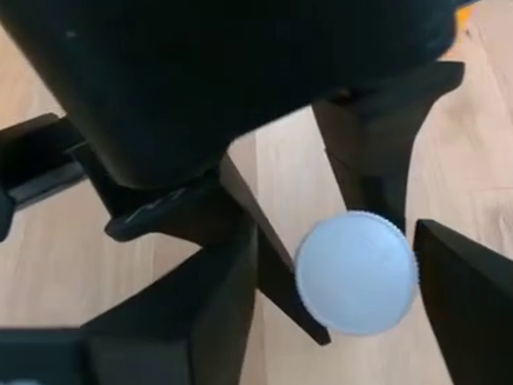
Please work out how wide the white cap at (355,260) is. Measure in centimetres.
2.5
